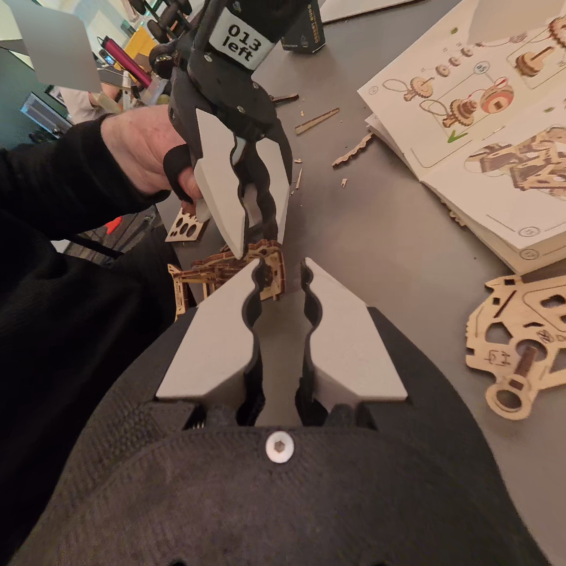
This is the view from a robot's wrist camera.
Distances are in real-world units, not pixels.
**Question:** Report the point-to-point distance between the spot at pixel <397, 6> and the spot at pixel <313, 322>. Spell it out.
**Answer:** three hundred seventy-one millimetres

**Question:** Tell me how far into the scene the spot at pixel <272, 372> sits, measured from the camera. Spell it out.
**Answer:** one hundred eighty millimetres

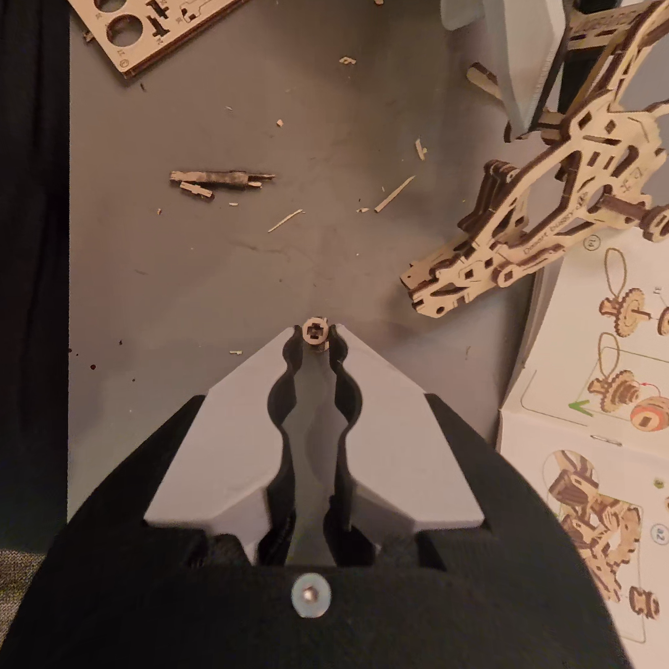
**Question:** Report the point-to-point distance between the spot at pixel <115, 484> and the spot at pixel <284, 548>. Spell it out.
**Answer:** one hundred ten millimetres

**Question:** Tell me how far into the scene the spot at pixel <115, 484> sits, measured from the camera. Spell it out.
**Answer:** sixty-four millimetres

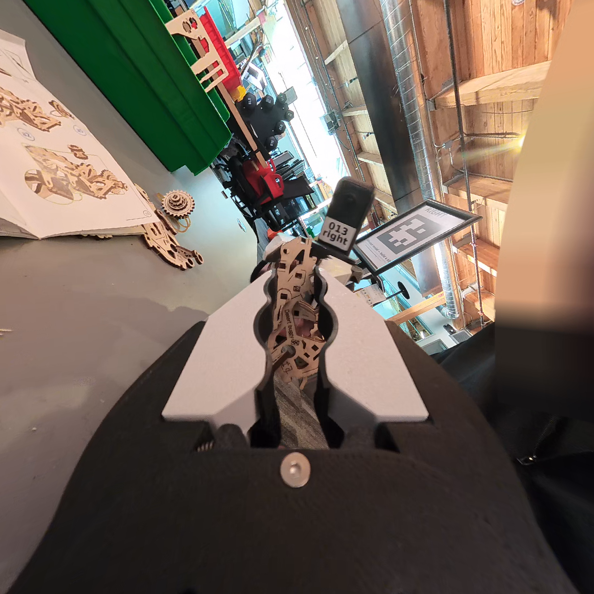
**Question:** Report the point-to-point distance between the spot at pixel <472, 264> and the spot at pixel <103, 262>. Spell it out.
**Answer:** five thousand eight hundred twenty-six millimetres

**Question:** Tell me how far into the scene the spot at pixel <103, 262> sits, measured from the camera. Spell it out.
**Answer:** one hundred seventy-one millimetres

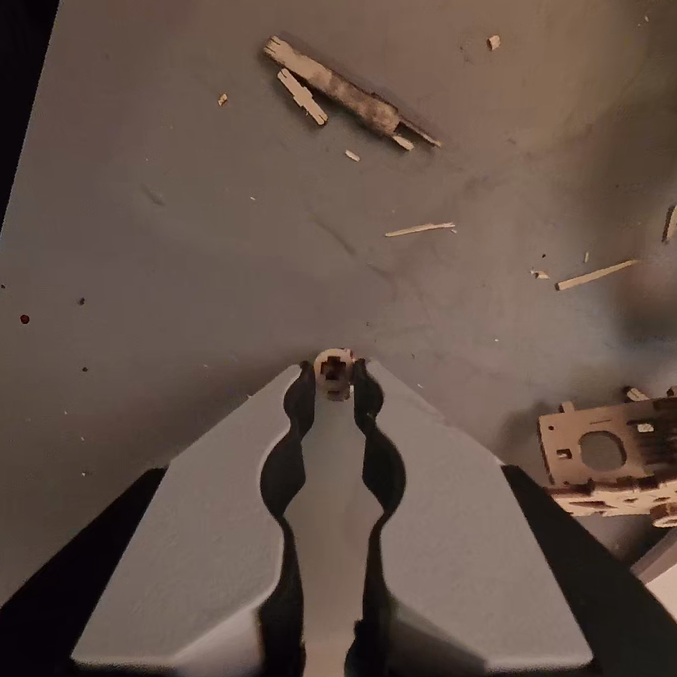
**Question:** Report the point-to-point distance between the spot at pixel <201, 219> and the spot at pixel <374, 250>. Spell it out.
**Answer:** fifty-four millimetres

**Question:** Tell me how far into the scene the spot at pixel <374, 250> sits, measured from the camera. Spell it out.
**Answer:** one hundred sixty-seven millimetres

